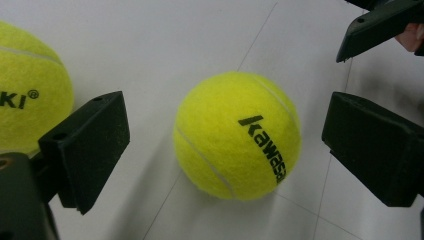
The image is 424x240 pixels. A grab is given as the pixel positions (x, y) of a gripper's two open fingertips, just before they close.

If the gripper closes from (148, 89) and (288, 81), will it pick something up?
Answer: No

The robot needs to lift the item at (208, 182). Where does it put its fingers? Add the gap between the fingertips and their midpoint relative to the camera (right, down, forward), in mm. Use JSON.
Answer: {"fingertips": [[167, 94], [297, 193]], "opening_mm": 86, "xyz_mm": [9, 11, 114]}

